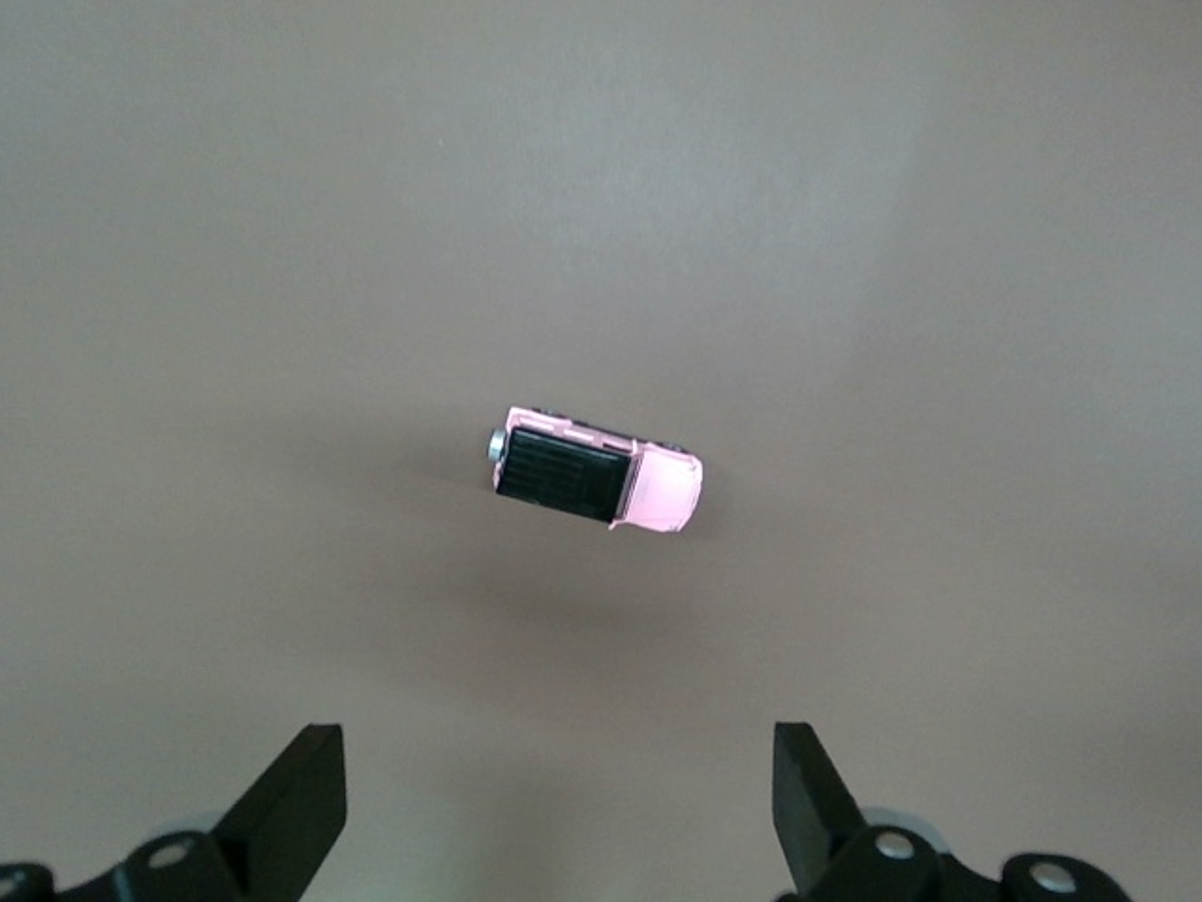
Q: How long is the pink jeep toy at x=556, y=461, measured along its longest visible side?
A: roughly 5.1 in
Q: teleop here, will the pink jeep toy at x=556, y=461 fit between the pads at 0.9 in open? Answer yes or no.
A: no
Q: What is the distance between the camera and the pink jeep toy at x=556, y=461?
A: roughly 16.8 in
